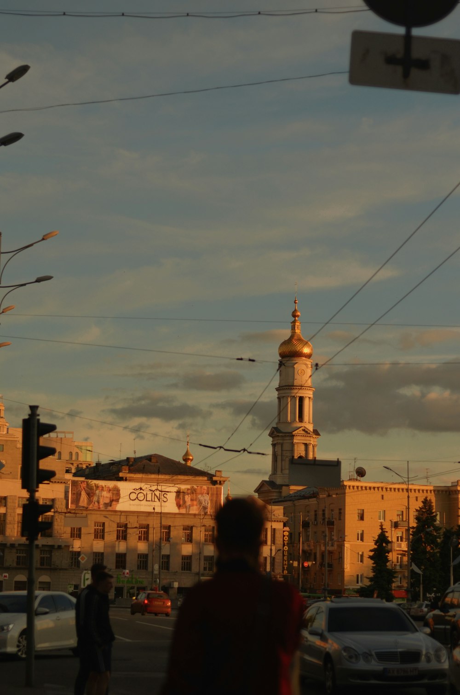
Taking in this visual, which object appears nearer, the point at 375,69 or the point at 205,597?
the point at 205,597

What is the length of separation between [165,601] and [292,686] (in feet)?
177

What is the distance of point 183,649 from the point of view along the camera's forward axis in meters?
3.87

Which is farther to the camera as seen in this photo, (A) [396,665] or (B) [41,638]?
(B) [41,638]

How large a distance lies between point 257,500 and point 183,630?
3.39 ft

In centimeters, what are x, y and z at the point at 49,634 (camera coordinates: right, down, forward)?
(-362, 575, 2130)

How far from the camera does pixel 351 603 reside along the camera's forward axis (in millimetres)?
16375

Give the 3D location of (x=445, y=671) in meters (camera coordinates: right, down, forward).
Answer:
(2.96, 4.46, 14.62)

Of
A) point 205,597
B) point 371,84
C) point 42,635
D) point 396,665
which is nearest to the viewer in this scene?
point 205,597

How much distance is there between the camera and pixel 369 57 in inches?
264

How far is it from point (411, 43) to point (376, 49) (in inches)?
8.9

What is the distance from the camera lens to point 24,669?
19.0 meters

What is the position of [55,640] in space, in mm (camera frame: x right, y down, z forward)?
(-3522, 5917, 21453)

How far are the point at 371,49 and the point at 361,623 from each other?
35.4 ft

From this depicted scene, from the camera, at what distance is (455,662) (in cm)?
1366

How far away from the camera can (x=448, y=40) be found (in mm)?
6797

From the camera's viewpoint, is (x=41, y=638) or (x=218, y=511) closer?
(x=218, y=511)

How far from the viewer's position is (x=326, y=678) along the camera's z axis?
49.3 feet

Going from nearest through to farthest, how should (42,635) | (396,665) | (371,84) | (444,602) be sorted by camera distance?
(371,84) → (396,665) → (42,635) → (444,602)

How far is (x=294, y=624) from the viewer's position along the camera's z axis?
4.04 metres

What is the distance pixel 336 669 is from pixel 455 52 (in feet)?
32.8

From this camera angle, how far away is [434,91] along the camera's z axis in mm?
6727

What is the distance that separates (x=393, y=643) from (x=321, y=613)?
1892mm
